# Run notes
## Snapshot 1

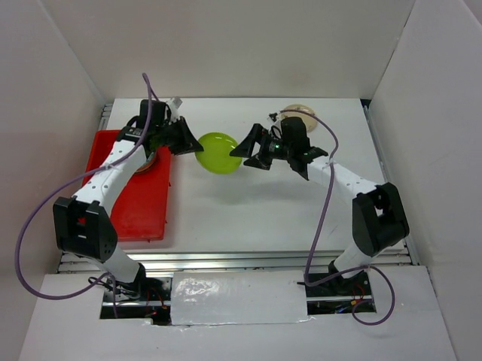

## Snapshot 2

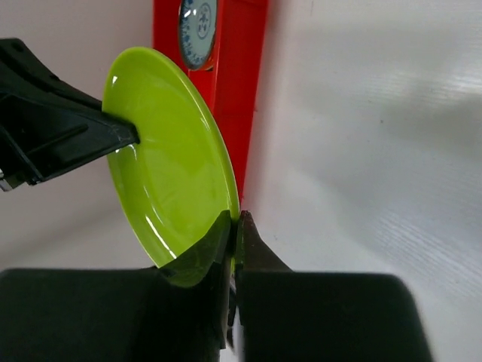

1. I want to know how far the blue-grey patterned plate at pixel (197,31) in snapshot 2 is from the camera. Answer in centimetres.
48.9 cm
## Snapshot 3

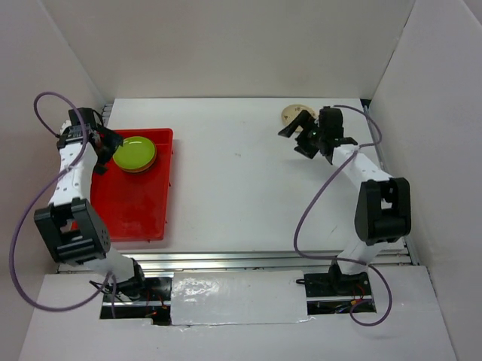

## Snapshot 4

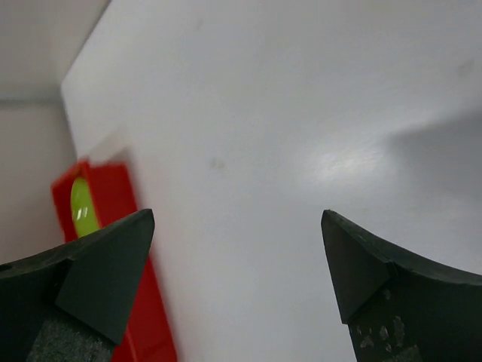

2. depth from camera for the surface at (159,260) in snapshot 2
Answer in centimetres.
21.8 cm
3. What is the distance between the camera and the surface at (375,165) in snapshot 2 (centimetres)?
28.2 cm
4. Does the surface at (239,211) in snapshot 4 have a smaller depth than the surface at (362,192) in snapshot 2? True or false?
False
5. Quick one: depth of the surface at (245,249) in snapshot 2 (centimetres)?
9.2 cm
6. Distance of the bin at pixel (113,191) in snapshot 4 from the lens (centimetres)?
51.8 cm
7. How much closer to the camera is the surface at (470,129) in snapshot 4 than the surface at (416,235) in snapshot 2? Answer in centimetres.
6.8 cm
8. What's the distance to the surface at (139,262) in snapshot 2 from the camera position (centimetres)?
85.9 cm
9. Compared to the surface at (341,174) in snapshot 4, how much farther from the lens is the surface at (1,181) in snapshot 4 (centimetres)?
43.6 cm
